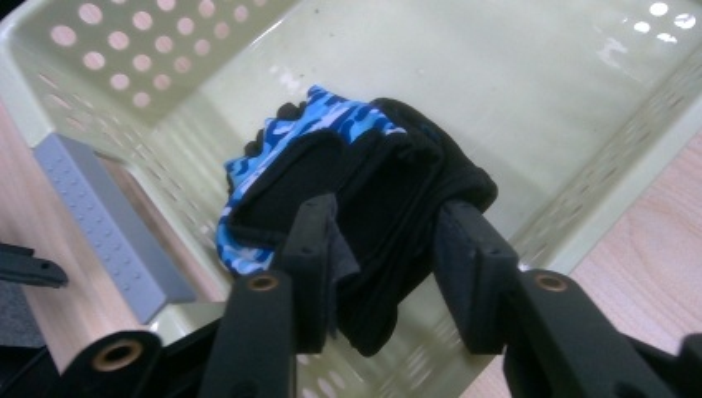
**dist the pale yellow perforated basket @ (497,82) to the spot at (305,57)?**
Approx. 11.0 centimeters.

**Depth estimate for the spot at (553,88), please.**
Approx. 18.3 centimeters.

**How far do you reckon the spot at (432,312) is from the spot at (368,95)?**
Approx. 11.9 centimeters.

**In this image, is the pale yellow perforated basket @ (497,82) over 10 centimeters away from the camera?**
Yes.

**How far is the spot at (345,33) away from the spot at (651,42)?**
Approx. 16.0 centimeters.

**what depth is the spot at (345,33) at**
Approx. 21.6 centimeters.

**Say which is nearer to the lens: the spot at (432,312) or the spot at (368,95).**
The spot at (432,312).

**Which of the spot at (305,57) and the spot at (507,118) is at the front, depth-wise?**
The spot at (507,118).

